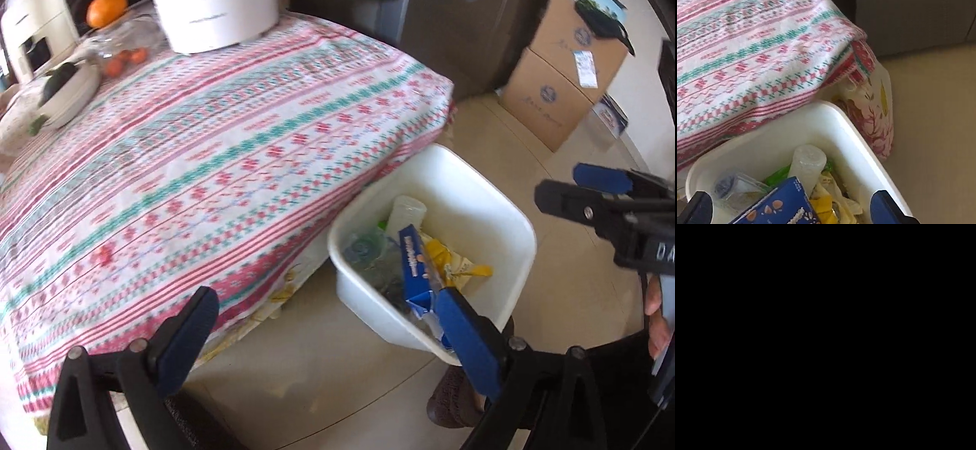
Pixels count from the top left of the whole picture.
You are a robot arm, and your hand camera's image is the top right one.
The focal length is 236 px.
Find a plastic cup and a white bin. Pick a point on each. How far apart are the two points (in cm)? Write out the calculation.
Plastic cup: pixel (808, 163), depth ≈ 34.6 cm
White bin: pixel (851, 126), depth ≈ 27.4 cm
Offset across the image ≈ 7.1 cm
Depth offset = 34.6 - 27.4 = 7.2 cm
Distance = √(offset across the image² + depth offset²) = √(7.1² + 7.2²) = 10.1 cm
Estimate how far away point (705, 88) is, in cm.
27.3
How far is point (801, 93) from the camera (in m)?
0.25
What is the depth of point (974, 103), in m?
0.52
